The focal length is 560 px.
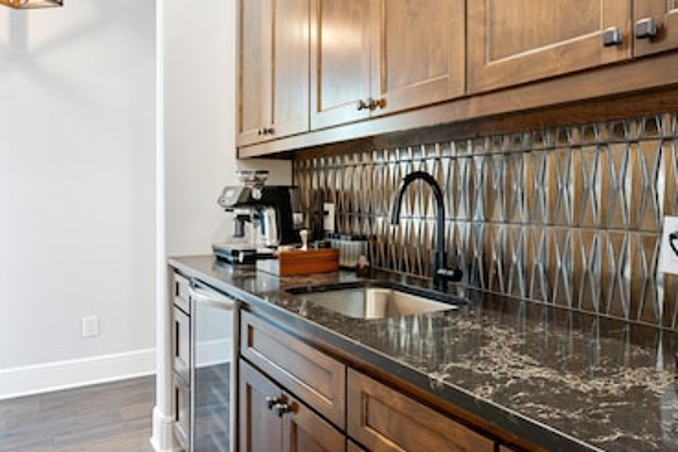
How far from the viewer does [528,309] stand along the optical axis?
141cm

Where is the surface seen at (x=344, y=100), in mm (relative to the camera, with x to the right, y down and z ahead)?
(24, -424, 1851)

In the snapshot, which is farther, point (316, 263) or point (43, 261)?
point (43, 261)

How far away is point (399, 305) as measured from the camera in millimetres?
1851

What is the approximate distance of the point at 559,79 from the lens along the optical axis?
1.07 m

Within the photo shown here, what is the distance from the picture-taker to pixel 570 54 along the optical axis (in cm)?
102

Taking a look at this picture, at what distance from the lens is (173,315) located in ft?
8.92

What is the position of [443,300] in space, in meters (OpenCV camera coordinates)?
(0.31, 0.22, 1.63)

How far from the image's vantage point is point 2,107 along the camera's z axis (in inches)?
139

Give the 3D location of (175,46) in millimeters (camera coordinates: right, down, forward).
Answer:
(-770, -863, 2723)

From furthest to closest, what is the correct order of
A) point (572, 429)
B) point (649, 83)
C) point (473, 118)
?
point (473, 118)
point (649, 83)
point (572, 429)

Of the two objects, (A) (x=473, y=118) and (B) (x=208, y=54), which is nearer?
(A) (x=473, y=118)

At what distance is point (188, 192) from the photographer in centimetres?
279

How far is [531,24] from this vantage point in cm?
111

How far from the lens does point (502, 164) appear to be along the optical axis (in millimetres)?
1614

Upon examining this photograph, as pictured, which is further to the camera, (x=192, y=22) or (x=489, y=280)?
(x=192, y=22)

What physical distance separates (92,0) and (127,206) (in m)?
1.35

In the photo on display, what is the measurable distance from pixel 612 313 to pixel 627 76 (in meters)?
0.60

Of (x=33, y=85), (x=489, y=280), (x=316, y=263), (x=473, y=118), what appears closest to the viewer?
(x=473, y=118)

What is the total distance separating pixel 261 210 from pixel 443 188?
98 centimetres

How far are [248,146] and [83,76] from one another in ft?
5.43

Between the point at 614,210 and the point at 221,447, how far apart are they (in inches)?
60.0

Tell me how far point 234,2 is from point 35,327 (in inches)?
91.6
